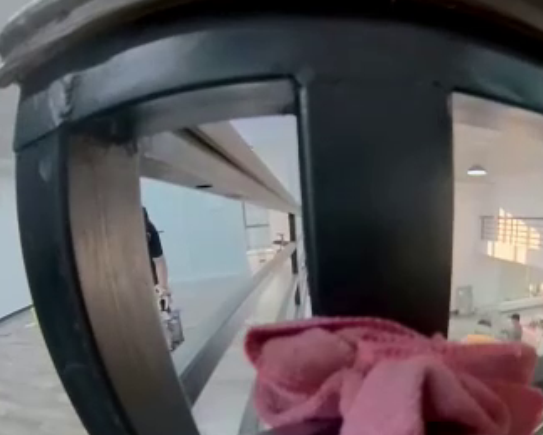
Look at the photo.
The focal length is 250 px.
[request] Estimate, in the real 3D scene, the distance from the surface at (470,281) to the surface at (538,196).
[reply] Measured point to point, the surface at (470,281) and the surface at (538,196) are 3.94 meters apart.
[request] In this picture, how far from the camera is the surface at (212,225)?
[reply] The surface at (212,225) appears at a camera distance of 4.83 meters.
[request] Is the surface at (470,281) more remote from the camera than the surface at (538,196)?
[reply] Yes.
